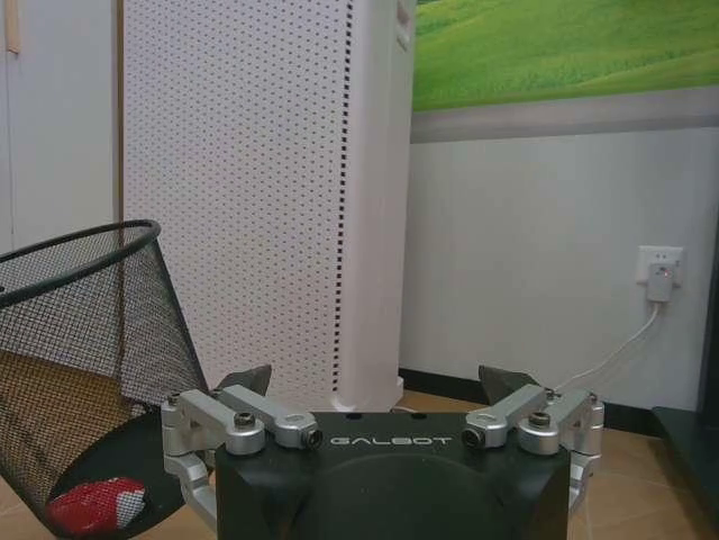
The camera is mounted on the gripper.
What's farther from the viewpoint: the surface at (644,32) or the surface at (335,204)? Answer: The surface at (644,32)
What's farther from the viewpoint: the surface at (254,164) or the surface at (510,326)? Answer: The surface at (510,326)
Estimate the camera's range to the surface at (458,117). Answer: 113.6 centimetres
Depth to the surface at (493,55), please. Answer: 109.0 centimetres
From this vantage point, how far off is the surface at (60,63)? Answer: 102.2 centimetres
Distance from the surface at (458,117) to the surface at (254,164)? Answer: 61.2 centimetres
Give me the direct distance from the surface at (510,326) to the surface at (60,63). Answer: 126.3 centimetres
